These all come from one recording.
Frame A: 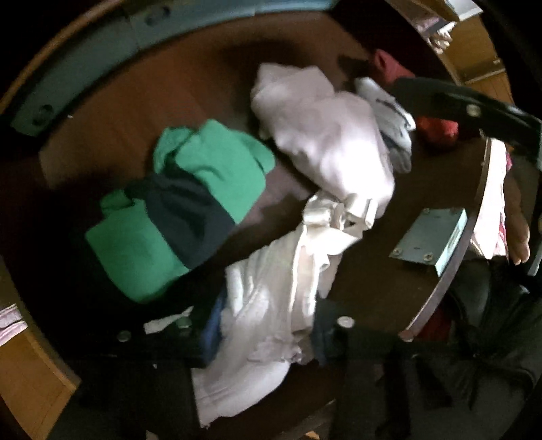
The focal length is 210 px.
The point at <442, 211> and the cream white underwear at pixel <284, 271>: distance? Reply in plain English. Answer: In the real scene, the point at <442, 211> and the cream white underwear at pixel <284, 271> are separated by 146 mm, point to point.
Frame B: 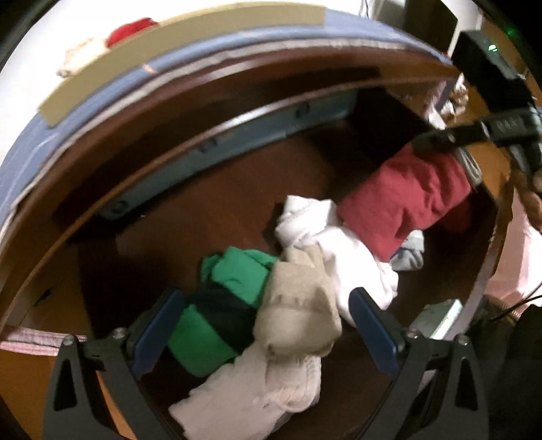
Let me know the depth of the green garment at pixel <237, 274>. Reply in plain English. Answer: The green garment at pixel <237, 274> has a depth from the camera of 155 mm.
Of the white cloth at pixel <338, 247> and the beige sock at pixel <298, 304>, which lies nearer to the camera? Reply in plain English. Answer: Between the white cloth at pixel <338, 247> and the beige sock at pixel <298, 304>, the one closer to the camera is the beige sock.
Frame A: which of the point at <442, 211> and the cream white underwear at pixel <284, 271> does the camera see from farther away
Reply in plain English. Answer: When the point at <442, 211> and the cream white underwear at pixel <284, 271> are compared by camera distance, the farther is the point at <442, 211>.
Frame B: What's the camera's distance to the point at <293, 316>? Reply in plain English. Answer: From the lens, the point at <293, 316> is about 119 mm away.
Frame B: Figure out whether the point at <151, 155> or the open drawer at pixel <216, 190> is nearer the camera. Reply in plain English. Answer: Of the two, the open drawer at pixel <216, 190> and the point at <151, 155>, the one nearest the camera is the point at <151, 155>.
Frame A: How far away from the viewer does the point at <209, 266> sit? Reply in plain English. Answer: The scene depth at the point at <209, 266> is 150 mm.
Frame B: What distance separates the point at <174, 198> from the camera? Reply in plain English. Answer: The camera is separated from the point at <174, 198> by 235 mm.
